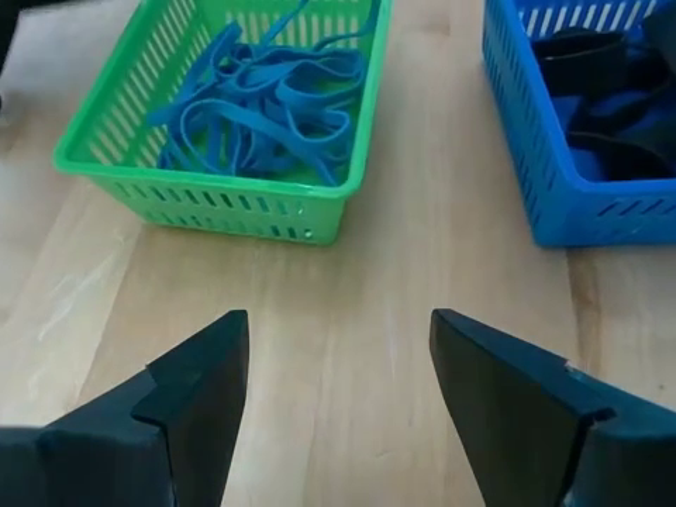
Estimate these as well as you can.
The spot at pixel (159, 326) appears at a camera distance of 0.18 metres.
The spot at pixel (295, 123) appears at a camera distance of 0.20 metres.
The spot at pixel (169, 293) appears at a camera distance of 0.19 metres.
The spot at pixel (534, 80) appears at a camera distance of 0.17 metres.
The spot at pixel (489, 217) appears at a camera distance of 0.21 metres.
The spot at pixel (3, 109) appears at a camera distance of 0.25 metres.
